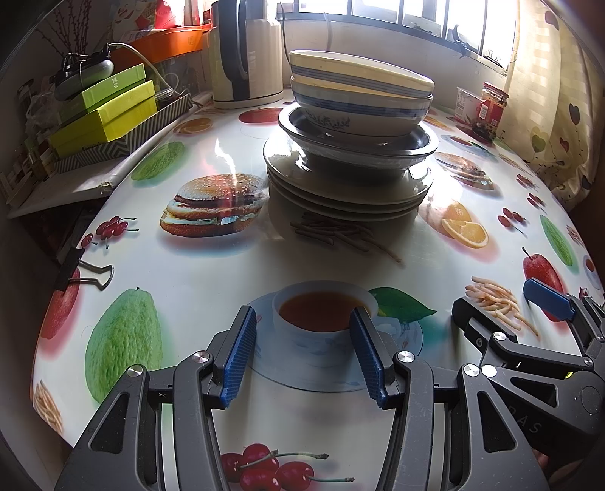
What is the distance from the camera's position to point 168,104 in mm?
362

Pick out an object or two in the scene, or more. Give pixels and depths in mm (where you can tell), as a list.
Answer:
- kettle (245, 56)
- orange tray (166, 38)
- round table (212, 272): 146 mm
- binder clip (83, 270)
- metal bowl (359, 145)

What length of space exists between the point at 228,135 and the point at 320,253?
0.225 metres

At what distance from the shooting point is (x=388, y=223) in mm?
173

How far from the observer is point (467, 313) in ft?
0.358

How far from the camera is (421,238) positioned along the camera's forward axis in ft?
0.540

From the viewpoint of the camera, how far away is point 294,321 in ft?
0.418

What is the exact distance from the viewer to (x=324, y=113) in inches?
5.11

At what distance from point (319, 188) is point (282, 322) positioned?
8.7cm

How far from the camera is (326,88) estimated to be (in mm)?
114

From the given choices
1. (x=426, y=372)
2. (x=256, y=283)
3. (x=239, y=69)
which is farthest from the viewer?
(x=239, y=69)

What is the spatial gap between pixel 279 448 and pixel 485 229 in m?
0.242

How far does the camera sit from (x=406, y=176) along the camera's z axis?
0.537 ft

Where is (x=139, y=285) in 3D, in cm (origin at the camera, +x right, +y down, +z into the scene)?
(-11.7, 2.3, 13.8)

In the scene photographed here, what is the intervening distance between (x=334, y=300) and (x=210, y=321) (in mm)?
75

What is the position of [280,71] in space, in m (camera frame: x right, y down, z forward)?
(-0.039, -0.351, 0.347)

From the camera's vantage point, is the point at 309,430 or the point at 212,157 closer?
the point at 309,430

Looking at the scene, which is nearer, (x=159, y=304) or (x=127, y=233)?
(x=159, y=304)
